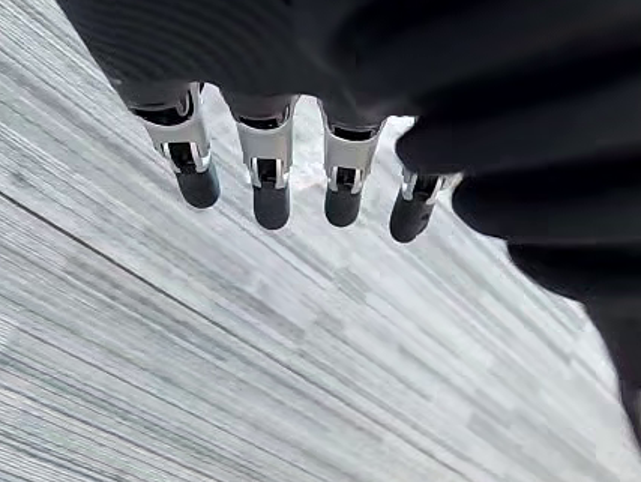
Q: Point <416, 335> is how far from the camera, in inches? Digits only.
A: 29.5
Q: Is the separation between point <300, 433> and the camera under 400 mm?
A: no
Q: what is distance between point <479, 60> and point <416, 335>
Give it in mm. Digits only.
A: 734
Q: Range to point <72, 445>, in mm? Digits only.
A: 548
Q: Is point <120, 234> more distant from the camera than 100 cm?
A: no
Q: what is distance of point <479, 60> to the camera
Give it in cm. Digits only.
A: 5.3
